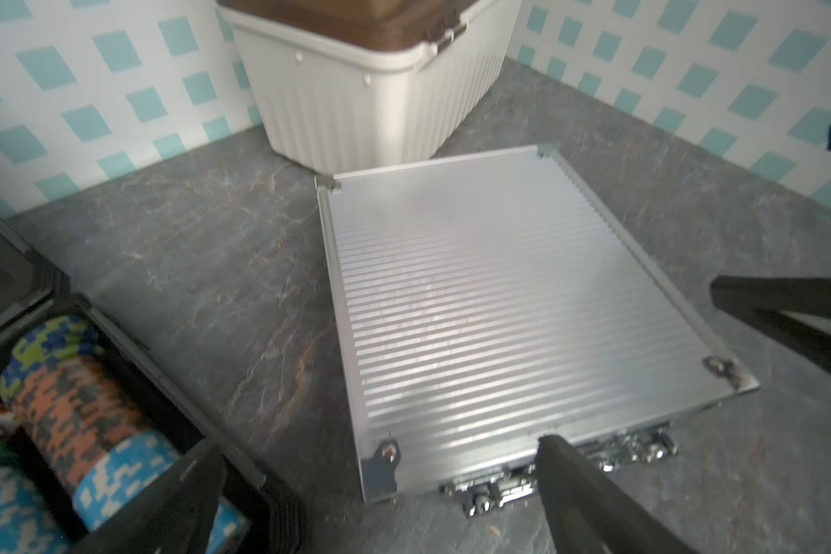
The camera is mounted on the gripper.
**How far must the jaws travel forward to reach the level of the lid near (379, 24)?
1. 7.5 centimetres
2. 11.8 centimetres
3. 18.6 centimetres**
3

**How far above or below the gripper's pointing line is the lid near (379, 24) in the wrist camera image?
1. down by 13.0 centimetres
2. up by 13.0 centimetres**
2

**how far forward along the approach axis is the silver ribbed case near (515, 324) relative to the finger tips
1. 27.7 centimetres
2. 9.1 centimetres
3. 15.9 centimetres
4. 5.3 centimetres**
2

**Does the end effector need a leftward or rightward shift to align with the silver ribbed case?
1. right
2. left**
1

